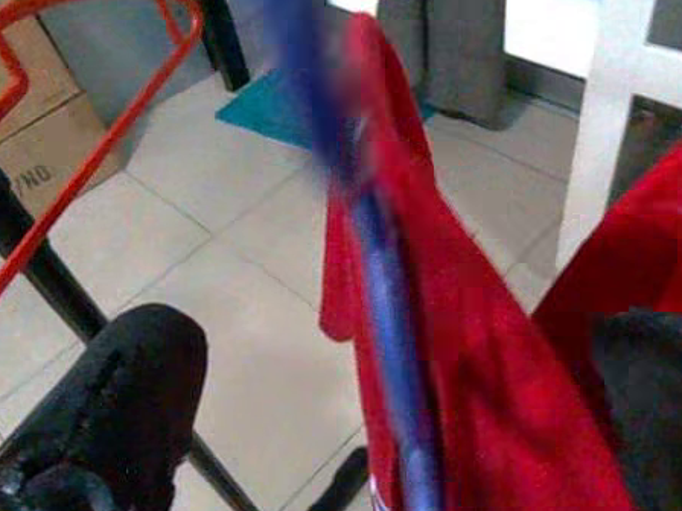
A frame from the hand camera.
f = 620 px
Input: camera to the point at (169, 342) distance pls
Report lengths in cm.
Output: 9cm
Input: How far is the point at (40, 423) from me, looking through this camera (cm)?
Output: 7cm
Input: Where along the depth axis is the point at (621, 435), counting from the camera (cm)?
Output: 9cm
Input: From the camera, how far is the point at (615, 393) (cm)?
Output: 10cm
